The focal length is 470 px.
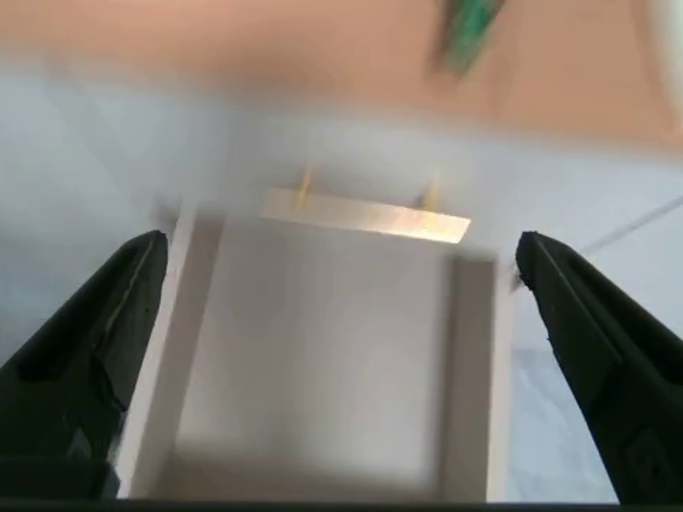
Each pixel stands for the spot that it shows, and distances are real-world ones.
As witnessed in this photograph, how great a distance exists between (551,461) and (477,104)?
34.70 inches

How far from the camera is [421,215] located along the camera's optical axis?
35.9cm

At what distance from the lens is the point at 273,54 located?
0.732ft

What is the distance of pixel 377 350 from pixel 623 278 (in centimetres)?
27.4

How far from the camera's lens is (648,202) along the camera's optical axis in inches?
12.35

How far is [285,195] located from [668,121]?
9.17 inches

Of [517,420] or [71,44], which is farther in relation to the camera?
[517,420]

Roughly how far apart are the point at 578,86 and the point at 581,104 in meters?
0.010

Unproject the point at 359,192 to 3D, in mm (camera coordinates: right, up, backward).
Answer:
(12, 46, -337)

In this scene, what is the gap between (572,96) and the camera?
0.233 meters

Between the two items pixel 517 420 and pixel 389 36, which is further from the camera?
pixel 517 420

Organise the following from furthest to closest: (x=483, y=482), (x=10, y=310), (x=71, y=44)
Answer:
(x=10, y=310) → (x=483, y=482) → (x=71, y=44)

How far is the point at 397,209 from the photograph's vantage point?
356 mm

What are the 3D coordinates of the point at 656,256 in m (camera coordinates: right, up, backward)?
(0.265, -0.001, -0.408)

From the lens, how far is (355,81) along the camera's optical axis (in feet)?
0.732

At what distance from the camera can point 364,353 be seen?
582 mm

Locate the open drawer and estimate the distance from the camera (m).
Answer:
(327, 384), 0.569 m

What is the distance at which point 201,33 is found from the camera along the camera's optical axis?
223 mm
